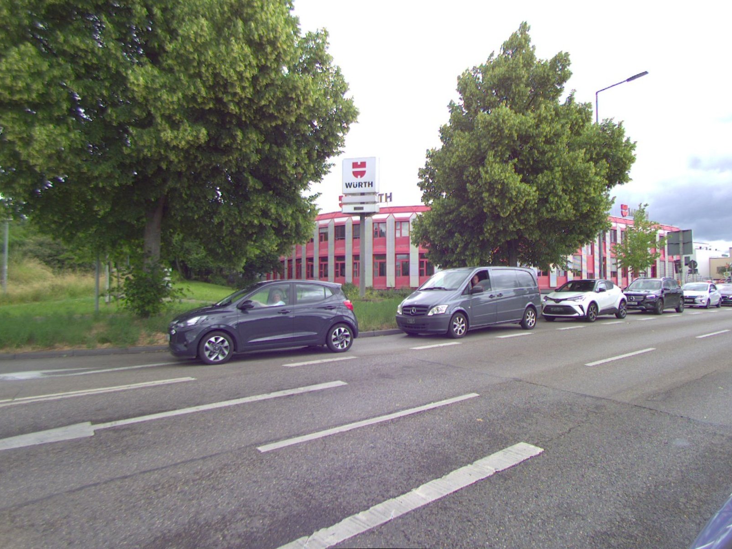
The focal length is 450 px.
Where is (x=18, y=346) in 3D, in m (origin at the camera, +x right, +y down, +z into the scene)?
(-7.27, 1.44, 9.79)

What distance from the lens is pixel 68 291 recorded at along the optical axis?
25887mm

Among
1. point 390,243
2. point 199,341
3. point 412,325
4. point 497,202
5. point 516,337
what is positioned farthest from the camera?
point 390,243

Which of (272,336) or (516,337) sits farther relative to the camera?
(516,337)

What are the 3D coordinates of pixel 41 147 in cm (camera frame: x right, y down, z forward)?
(-605, -229, 868)

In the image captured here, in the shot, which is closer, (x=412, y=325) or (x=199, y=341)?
(x=199, y=341)

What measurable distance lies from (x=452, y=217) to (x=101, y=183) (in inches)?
506

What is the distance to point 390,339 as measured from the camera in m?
11.2

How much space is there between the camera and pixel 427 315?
37.1 ft

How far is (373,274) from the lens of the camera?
134 feet

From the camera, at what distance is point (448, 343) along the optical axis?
9.74m

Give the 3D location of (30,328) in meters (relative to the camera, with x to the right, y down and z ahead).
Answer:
(-7.30, 1.14, 10.19)

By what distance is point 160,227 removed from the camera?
42.5 ft

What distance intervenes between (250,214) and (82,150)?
373 cm

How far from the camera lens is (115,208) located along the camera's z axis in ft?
42.9

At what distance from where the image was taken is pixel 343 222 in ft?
140

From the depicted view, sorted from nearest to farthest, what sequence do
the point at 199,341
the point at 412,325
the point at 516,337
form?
the point at 199,341 < the point at 516,337 < the point at 412,325

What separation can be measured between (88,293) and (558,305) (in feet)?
85.3

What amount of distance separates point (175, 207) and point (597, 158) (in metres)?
16.8

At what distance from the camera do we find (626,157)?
18.0 metres

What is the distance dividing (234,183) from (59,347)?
18.3ft

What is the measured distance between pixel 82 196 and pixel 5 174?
1.73 m

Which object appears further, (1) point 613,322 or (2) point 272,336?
(1) point 613,322
